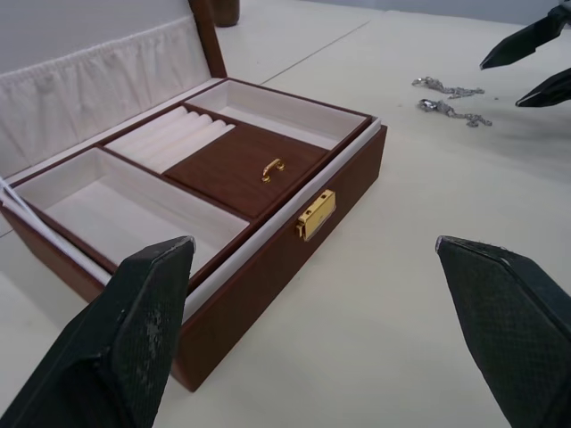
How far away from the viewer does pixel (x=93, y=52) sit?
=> The depth is 26.7 centimetres.
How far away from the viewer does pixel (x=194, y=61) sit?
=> The depth is 34.5 centimetres.
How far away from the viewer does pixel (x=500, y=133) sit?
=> The depth is 35.5 centimetres.
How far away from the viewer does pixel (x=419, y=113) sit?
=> The depth is 39.5 centimetres.
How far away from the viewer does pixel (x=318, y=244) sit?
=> The depth is 25.1 centimetres.
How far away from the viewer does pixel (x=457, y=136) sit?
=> The depth is 35.5 centimetres.
